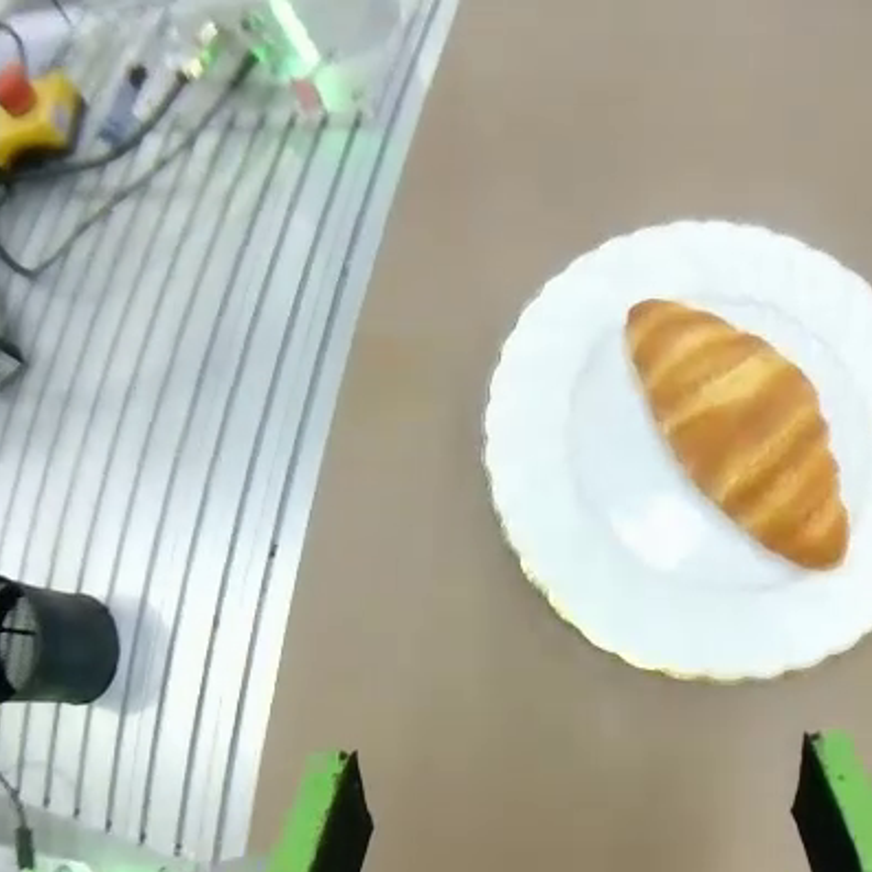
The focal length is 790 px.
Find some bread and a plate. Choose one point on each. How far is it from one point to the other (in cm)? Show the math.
Bread: pixel (736, 411), depth ~ 31.9 cm
Plate: pixel (618, 539), depth ~ 35.1 cm
Offset in the image plane ~ 7.0 cm
Depth offset = 35.1 - 31.9 = 3.2 cm
Distance = sqrt(offset in the image plane**2 + depth offset**2) = sqrt(7.0**2 + 3.2**2) = 7.7 cm
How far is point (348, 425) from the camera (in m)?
0.377
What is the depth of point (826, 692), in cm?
34.2
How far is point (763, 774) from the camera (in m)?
0.336
